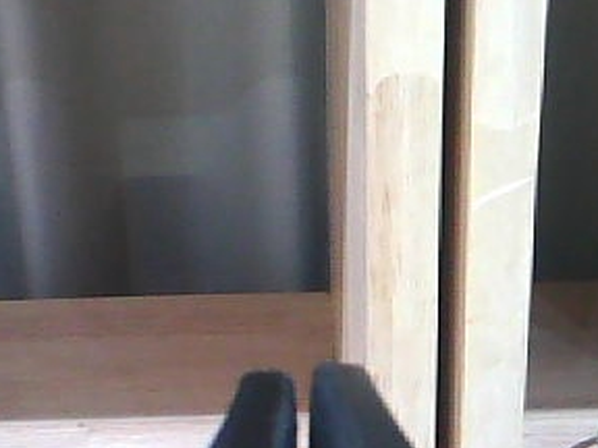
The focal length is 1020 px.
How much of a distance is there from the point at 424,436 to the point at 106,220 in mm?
394

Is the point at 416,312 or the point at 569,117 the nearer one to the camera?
the point at 416,312

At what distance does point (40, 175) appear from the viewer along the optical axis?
61.9cm

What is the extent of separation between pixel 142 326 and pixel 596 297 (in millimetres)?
253

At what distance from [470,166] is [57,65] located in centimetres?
40.1

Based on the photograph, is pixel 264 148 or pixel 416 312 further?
pixel 264 148

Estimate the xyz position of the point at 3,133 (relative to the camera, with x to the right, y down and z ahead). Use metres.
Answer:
(-0.177, -0.054, 0.615)

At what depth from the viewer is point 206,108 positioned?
0.613 m

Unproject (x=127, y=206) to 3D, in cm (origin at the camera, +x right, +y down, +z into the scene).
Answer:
(-10.5, -1.1, 63.3)

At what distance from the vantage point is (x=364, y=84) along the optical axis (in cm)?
24.9

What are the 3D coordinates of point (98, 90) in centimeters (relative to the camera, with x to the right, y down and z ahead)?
(-11.8, -7.9, 60.7)

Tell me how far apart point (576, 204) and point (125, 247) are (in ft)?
0.910

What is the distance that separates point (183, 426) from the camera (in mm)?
464

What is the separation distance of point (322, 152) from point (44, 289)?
0.192m

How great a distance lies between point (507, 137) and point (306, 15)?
363mm

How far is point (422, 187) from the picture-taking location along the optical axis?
24.9 centimetres

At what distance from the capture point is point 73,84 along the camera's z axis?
23.78 inches

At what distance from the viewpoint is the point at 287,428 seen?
102mm

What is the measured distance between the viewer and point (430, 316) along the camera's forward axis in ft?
0.860

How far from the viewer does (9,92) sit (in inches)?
23.56
